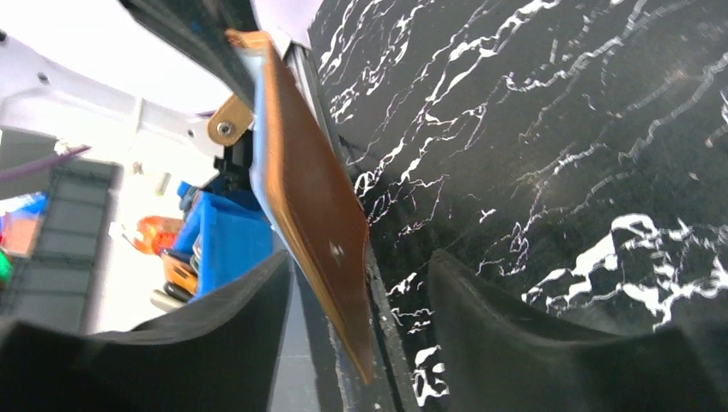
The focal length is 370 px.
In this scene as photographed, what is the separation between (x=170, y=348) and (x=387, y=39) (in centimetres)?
45.0

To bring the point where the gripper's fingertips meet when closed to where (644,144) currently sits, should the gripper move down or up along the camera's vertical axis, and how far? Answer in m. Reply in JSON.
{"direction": "up", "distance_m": 0.056}

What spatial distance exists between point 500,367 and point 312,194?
70 millimetres

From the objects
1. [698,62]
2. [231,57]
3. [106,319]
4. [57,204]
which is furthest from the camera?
[57,204]

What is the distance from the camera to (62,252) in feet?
6.62

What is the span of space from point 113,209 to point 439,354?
8.606 ft

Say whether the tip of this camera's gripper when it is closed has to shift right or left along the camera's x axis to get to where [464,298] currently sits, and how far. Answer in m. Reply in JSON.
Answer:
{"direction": "right", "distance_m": 0.029}

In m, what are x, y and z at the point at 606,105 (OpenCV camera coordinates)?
(0.152, -0.066, 0.231)

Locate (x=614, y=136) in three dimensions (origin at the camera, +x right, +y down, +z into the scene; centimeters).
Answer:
(15.2, -4.4, 22.4)

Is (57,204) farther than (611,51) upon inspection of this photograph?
Yes

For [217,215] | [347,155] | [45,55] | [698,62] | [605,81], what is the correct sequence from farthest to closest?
[217,215] → [347,155] → [45,55] → [605,81] → [698,62]

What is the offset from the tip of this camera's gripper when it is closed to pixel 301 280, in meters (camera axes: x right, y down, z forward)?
(-0.083, 0.076, 0.352)

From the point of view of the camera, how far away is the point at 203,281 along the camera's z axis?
1.608ft

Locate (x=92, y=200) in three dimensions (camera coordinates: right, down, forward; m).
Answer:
(-1.700, -0.058, 2.299)

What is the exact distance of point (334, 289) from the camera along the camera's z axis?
0.369 ft

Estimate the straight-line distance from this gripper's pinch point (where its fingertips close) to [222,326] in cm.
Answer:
7.7

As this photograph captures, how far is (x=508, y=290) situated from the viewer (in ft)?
0.86

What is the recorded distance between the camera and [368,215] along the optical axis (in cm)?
40.8

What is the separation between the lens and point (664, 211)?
7.76 inches

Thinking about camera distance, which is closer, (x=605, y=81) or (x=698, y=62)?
(x=698, y=62)

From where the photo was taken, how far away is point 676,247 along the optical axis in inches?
7.50

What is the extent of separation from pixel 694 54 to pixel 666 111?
32 millimetres

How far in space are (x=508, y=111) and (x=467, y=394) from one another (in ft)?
0.79

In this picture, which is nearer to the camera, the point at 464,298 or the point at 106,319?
the point at 464,298

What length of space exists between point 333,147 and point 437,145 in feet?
0.63

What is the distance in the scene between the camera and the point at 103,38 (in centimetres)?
58.0

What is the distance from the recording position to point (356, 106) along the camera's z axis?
0.47 m
